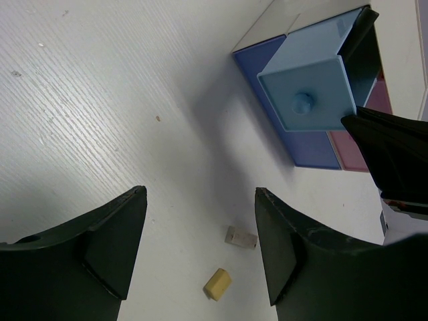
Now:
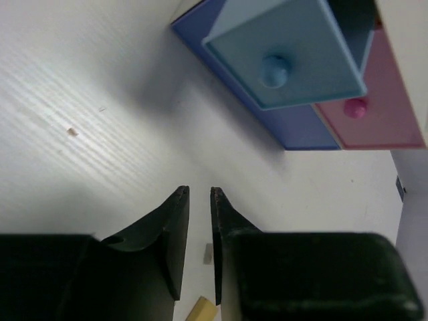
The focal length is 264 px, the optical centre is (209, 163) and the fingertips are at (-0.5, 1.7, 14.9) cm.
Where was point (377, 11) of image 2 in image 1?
[382, 68]
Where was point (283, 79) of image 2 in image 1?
[307, 110]
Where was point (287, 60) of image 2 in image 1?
[312, 97]
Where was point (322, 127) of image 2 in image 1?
[330, 150]
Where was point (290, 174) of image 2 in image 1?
[296, 188]
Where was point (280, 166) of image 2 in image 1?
[290, 179]
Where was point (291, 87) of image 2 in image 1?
[311, 117]
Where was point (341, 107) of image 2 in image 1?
[348, 136]
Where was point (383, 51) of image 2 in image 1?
[382, 97]
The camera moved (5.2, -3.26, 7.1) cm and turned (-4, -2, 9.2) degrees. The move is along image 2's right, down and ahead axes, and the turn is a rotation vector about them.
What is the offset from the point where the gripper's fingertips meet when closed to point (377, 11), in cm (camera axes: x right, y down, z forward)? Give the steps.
Match in image 1: (382, 68)
Lens distortion: small
Without the rotation = (382, 68) rotated by (4, 2, -9.2) degrees = (381, 15)
Disparity in x = 381 − 377 = 4 px, too small to triangulate
Depth ≈ 16.9 cm
Right of the camera ≈ 11.0 cm
Down from the camera ≈ -9.9 cm
From the fingertips = (right, down, depth) − fingertips = (11.0, -9.9, 16.9) − (-0.5, 1.7, 14.9) = (11.5, -11.6, 2.0) cm
Would closing now pinch that exact spot? no
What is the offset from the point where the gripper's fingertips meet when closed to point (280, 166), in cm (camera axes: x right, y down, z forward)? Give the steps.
Match in image 1: (290, 179)
Lens distortion: small
Without the rotation = (290, 179) rotated by (4, 2, -9.2) degrees = (300, 147)
Disparity in x = 300 − 280 = 20 px
Pixels from centre = 300 − 209 = 91 px
Depth = (focal length × move right − pixels from centre × move ahead) ÷ disparity = (264 × 5.2 − 91 × 7.1) ÷ 20 = (1372.8 − 646.1) ÷ 20 = 726.7 ÷ 20 = 36.3 cm
Right of the camera ≈ 9.9 cm
Down from the camera ≈ 0.5 cm
From the fingertips = (right, down, depth) − fingertips = (9.9, 0.5, 36.3) − (-0.5, 1.7, 14.9) = (10.4, -1.2, 21.4) cm
Would closing now pinch that exact spot? no
